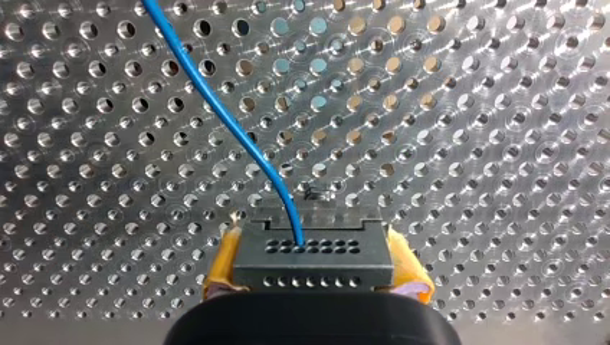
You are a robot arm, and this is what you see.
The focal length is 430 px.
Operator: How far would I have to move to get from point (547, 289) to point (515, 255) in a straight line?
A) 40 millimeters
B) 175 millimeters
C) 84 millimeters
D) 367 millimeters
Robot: A)
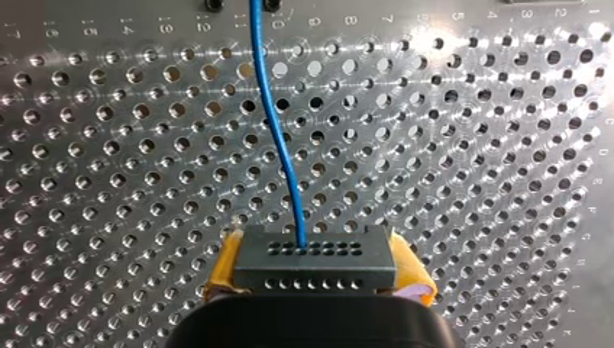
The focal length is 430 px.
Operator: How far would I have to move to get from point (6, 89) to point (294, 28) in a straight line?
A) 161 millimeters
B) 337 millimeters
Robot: A)
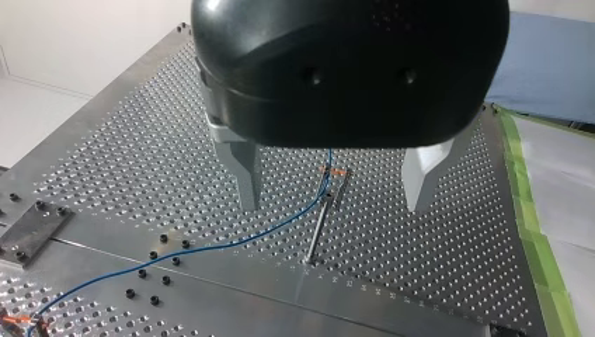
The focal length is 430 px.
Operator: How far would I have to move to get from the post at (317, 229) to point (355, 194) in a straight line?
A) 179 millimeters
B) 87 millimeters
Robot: A)
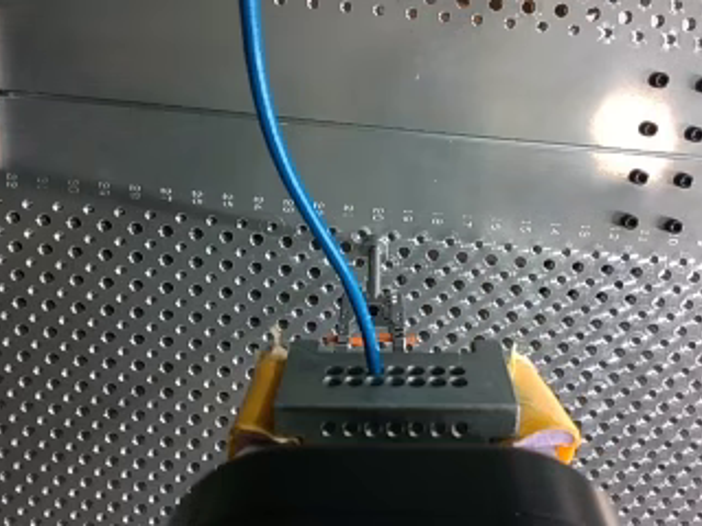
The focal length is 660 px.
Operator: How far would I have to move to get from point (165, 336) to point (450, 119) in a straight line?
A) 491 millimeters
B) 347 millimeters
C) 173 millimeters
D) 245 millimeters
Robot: D)
